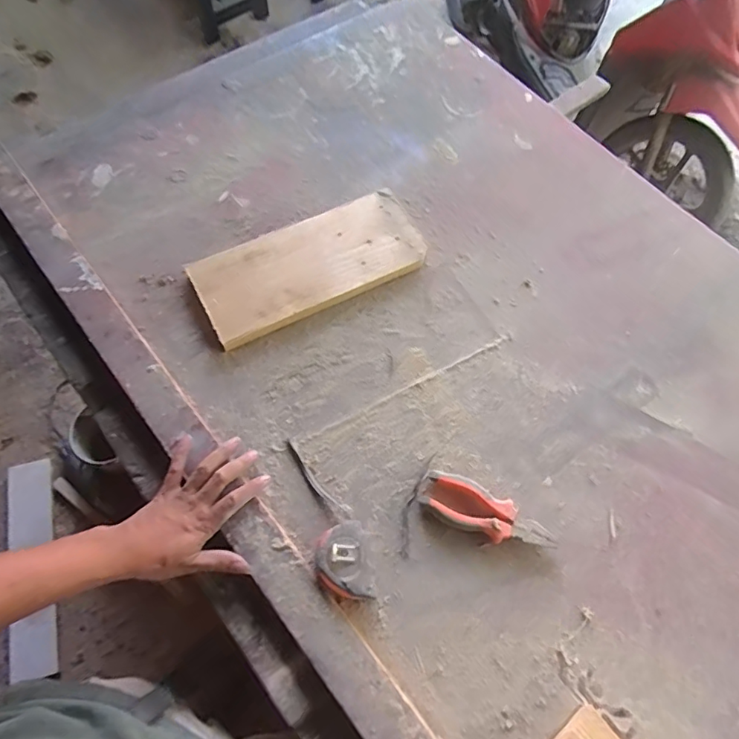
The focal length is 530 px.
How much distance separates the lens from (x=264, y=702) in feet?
4.452

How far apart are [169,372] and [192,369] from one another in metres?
0.029

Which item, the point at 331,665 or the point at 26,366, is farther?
the point at 26,366

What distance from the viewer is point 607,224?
83.6 centimetres

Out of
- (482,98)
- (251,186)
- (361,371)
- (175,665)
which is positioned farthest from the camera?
(175,665)

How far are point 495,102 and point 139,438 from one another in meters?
0.801

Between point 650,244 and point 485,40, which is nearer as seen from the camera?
point 650,244

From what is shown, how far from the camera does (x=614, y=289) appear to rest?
77.0 centimetres

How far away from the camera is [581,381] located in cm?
70.9

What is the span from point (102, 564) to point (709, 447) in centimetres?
72.4

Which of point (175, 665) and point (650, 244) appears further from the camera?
point (175, 665)

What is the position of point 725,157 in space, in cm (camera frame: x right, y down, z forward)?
(113.8, -67.5, 168.6)

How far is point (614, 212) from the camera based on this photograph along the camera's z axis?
0.852 meters

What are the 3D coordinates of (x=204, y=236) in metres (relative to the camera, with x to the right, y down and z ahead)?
(-0.243, -0.196, 0.780)

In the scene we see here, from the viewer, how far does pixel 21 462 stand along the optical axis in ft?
5.159

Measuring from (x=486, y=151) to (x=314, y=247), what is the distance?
1.196ft

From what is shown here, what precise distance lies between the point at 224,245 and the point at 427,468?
43.7 cm

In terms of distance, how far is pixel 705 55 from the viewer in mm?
1538

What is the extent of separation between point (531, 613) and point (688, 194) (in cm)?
177.4

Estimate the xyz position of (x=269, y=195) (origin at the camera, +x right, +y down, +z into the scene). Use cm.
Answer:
(-15.2, -26.5, 80.3)

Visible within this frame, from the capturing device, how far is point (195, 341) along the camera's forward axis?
0.711 m

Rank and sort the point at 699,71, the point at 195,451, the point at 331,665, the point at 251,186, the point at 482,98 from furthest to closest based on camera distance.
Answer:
the point at 699,71, the point at 482,98, the point at 251,186, the point at 195,451, the point at 331,665

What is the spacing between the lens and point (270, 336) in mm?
711
